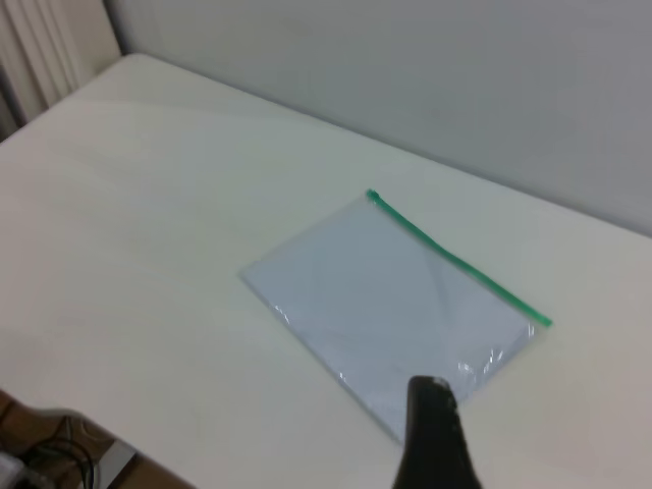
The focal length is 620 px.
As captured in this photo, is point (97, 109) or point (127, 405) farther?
point (97, 109)

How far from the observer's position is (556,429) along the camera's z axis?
2.132ft

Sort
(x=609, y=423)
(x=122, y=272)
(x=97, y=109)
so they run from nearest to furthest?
(x=609, y=423)
(x=122, y=272)
(x=97, y=109)

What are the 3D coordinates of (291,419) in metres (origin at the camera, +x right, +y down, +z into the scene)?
(-0.031, 0.185, 0.678)

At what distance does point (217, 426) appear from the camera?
2.225 ft

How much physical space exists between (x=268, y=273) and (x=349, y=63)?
0.337 meters

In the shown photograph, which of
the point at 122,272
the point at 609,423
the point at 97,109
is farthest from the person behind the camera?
the point at 97,109

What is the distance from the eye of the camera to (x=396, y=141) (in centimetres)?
97.5

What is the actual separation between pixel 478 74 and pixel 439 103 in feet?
0.267

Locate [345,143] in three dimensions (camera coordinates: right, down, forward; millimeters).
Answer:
(40, -168, 975)

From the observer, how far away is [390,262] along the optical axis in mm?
807

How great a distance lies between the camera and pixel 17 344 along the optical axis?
0.759 meters

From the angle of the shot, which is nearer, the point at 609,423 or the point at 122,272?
the point at 609,423

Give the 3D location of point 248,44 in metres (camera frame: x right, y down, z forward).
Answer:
(-0.116, -0.330, 0.998)

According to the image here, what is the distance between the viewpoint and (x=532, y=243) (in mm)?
816

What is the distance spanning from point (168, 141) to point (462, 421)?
62.8 centimetres

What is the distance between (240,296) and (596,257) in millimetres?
456

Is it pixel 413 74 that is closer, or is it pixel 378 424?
pixel 378 424

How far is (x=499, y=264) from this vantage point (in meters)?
0.796

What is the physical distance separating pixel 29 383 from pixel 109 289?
5.79 inches

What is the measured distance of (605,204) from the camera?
844 mm

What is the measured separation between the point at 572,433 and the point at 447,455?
2.044 ft

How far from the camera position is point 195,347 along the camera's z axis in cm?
74.5
